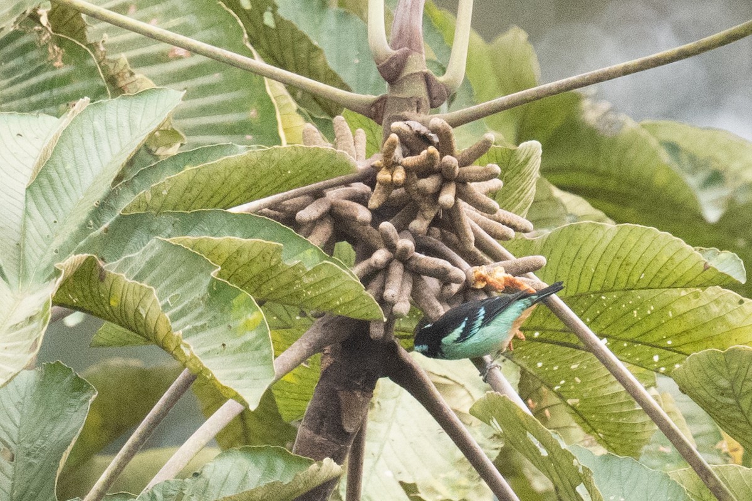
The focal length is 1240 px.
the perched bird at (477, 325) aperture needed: 4.7 cm
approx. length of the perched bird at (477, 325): 13.4 cm
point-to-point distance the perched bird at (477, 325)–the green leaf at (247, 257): 20.6 cm
